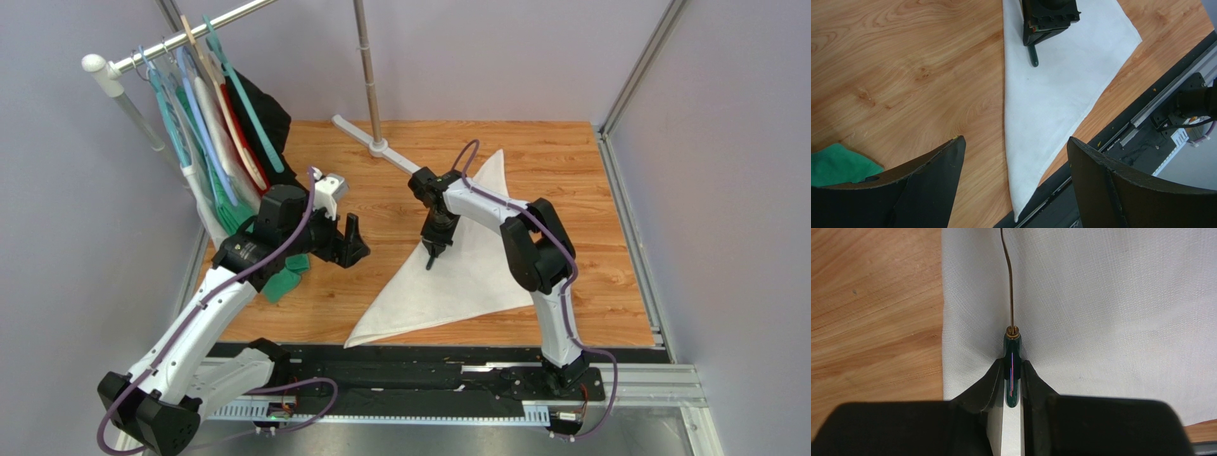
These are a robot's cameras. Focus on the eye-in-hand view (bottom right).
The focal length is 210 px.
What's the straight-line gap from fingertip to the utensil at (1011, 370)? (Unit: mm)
About 10 millimeters from the utensil at (1011, 370).

